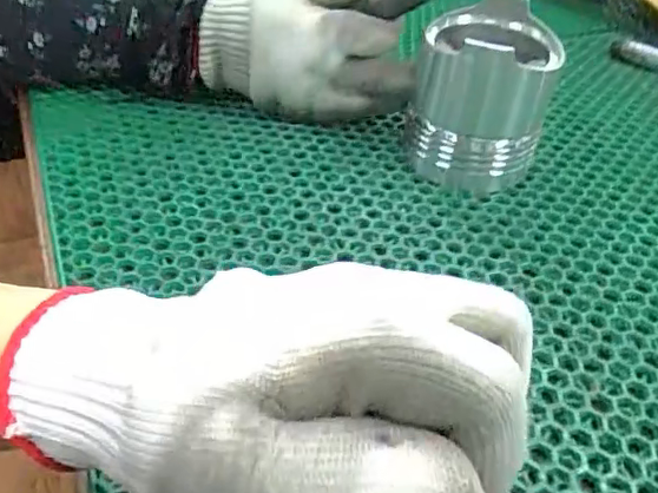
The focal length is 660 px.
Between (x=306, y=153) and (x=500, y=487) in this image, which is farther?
(x=306, y=153)

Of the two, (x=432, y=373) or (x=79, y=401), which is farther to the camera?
(x=79, y=401)

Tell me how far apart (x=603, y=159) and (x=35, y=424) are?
39.7 cm

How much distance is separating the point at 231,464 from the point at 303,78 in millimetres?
328

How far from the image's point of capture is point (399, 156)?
0.433 m

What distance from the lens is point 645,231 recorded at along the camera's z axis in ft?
1.306

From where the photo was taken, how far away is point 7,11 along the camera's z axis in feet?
1.344

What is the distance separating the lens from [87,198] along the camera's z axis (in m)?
0.382

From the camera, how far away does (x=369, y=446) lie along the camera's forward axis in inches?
5.46

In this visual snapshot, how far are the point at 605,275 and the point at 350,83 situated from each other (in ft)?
0.622

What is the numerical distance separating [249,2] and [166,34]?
58 mm

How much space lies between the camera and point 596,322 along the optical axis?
1.114ft

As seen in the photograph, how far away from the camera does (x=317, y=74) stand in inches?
16.58

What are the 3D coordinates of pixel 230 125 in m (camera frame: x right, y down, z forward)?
(-0.068, -0.083, 0.448)

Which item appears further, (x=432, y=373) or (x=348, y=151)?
(x=348, y=151)

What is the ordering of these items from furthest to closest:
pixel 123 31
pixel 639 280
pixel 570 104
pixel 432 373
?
pixel 570 104, pixel 123 31, pixel 639 280, pixel 432 373

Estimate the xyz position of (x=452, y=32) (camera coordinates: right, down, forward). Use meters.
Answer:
(0.077, -0.134, 0.413)

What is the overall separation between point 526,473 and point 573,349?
75mm

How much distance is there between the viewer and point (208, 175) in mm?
410

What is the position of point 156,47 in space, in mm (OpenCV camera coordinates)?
(-114, -131, 427)

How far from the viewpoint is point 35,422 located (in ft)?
0.582

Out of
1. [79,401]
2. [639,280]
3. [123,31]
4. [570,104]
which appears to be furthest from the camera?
[570,104]

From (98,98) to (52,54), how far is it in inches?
1.66
